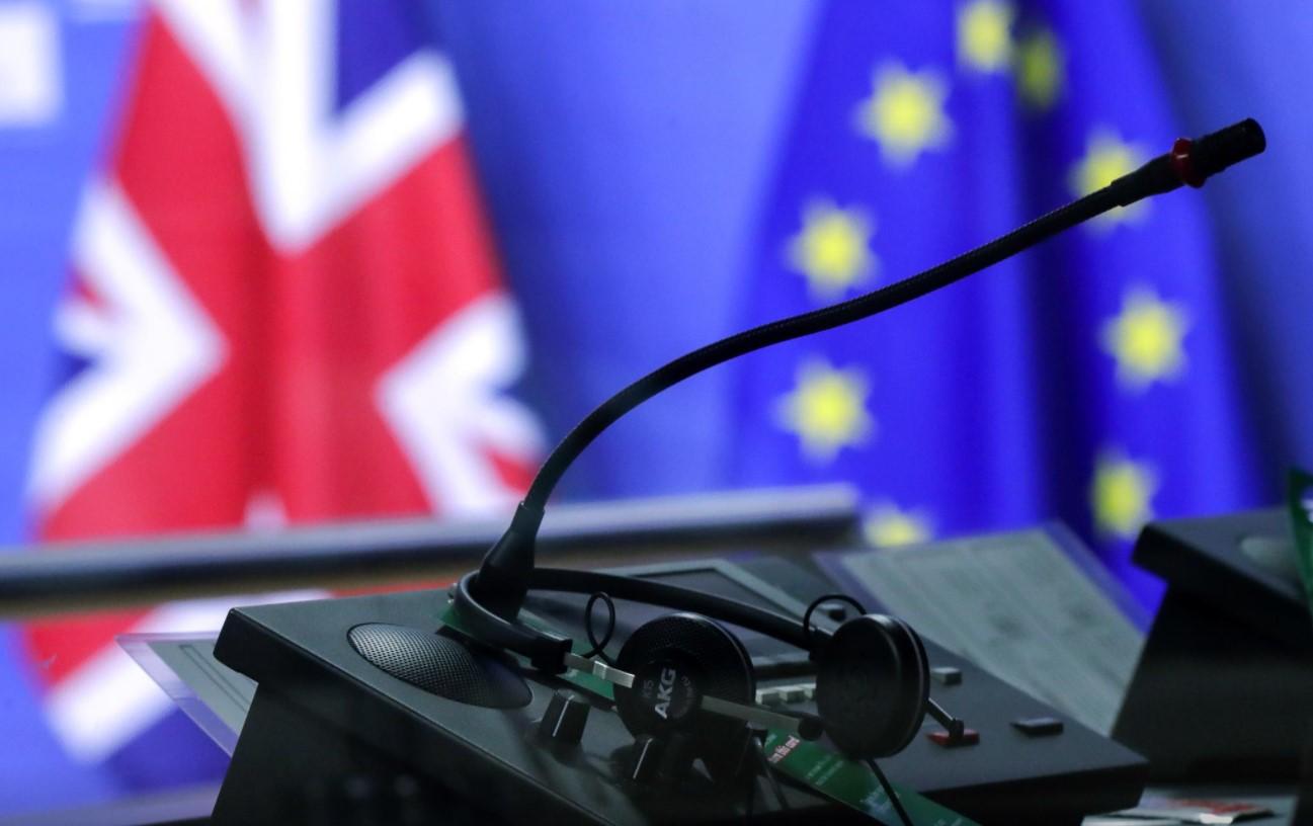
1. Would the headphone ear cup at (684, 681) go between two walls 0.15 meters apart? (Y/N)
Y.
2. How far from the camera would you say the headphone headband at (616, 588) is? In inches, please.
48.6
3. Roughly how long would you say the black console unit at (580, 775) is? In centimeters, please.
41.9
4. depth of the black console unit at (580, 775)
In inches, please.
39.4
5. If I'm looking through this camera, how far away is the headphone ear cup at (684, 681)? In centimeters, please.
102.0
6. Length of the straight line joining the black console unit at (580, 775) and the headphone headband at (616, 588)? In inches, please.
9.6
